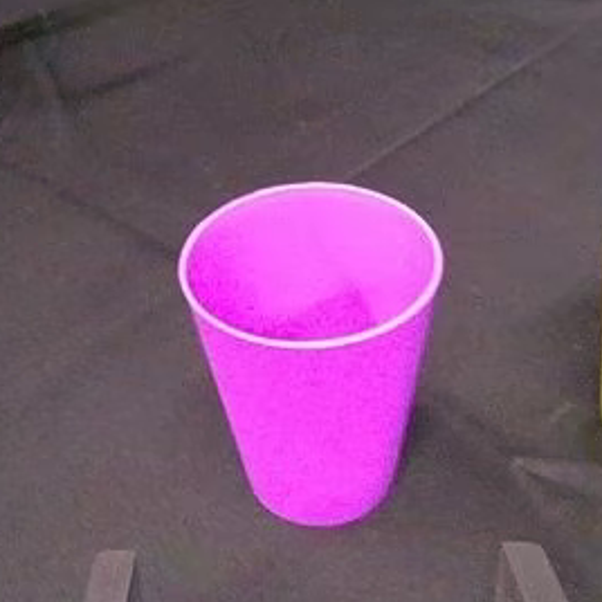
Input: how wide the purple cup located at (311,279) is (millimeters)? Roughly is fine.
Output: 57
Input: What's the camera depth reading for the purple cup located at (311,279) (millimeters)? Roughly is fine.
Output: 252
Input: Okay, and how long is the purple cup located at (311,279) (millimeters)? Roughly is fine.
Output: 91
